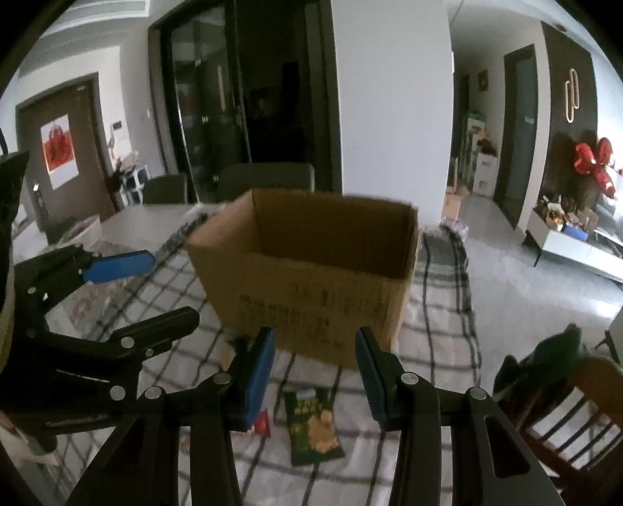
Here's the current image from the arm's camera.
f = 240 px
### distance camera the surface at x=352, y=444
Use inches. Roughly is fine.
About 8 inches.

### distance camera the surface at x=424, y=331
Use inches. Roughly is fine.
About 12 inches.

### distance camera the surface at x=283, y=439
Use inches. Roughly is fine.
About 8 inches.

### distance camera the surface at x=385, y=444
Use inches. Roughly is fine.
About 7 inches.

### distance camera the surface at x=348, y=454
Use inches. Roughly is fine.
About 7 inches.

